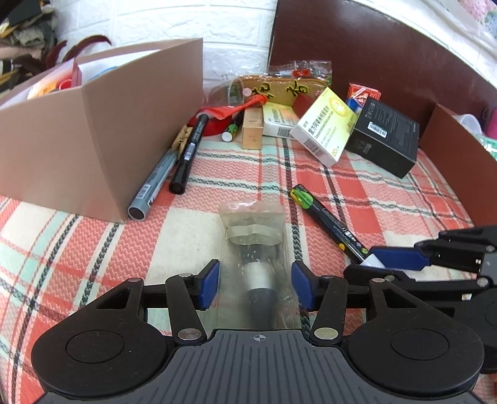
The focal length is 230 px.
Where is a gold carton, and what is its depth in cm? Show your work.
Location: (252, 129)
Edges: (241, 127), (263, 128)
Apparent size = √((263 − 241)² + (128 − 127)²) = 22 px
True size ≈ 2.5 cm
Depth = focal length × true size ÷ apparent size = 230 × 2.5 ÷ 22 = 26.1 cm
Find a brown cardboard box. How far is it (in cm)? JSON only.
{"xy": [93, 130], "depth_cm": 10.8}
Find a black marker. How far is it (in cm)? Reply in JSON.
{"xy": [187, 152], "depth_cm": 22.9}
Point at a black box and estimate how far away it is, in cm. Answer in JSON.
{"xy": [385, 137], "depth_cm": 27.1}
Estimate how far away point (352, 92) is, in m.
0.353
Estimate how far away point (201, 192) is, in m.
0.214
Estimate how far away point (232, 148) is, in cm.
27.7
